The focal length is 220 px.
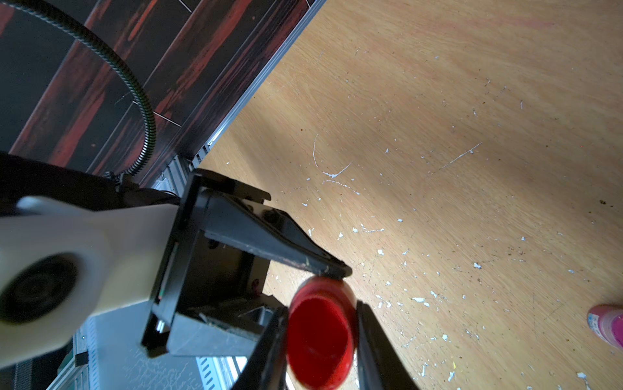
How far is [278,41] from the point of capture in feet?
2.003

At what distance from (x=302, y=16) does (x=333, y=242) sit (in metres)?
0.590

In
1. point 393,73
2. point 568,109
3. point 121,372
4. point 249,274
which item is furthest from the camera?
point 121,372

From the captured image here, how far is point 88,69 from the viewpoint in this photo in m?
0.433

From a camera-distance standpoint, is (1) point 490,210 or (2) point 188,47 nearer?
(1) point 490,210

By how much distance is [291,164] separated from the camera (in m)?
0.437

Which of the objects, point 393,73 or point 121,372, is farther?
point 121,372

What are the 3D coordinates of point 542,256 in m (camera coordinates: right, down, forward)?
(0.253, 0.067, 0.243)

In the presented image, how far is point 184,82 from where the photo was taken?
0.542m

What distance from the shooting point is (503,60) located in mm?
305

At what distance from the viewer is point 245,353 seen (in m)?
0.102

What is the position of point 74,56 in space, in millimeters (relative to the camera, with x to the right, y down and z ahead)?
(-456, -240, 411)

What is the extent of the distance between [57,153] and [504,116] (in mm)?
856

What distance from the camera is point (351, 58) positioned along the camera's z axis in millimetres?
428

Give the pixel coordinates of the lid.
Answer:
[320,334]

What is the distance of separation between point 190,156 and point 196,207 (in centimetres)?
64.9

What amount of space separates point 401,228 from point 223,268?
25.9 cm

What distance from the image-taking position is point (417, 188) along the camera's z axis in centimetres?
31.9
